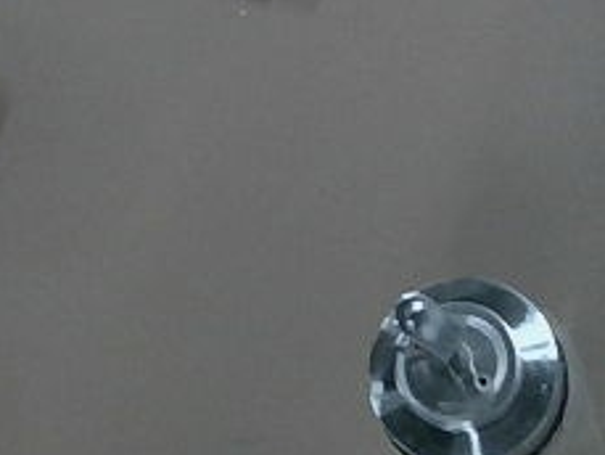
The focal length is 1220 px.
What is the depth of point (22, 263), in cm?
53.0
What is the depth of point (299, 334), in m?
0.500
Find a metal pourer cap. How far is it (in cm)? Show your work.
Position in the image: (468, 358)
Edges: (371, 379), (564, 379)
Span in pixels = 564 − 371 = 193 px
True span ≈ 5.0 cm
Distance from the camera = focal length × true span / span in pixels = 1220 × 5.0 / 193 = 31.6 cm
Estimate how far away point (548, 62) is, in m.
0.515
